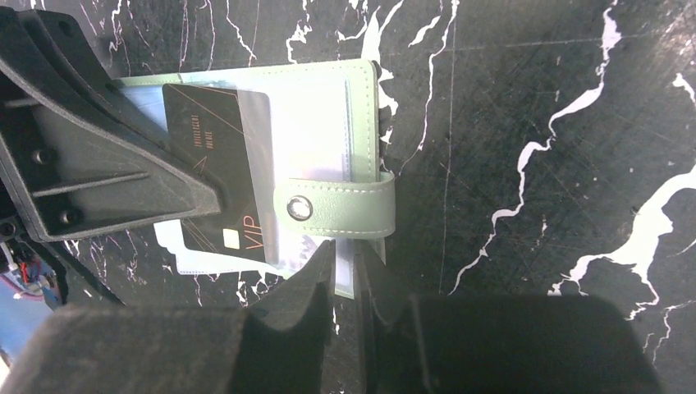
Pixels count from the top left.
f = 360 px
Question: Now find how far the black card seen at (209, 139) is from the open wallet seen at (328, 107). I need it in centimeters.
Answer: 6.4 centimeters

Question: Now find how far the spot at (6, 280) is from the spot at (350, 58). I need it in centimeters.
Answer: 63.3 centimeters

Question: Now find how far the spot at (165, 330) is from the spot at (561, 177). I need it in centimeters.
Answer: 11.3 centimeters

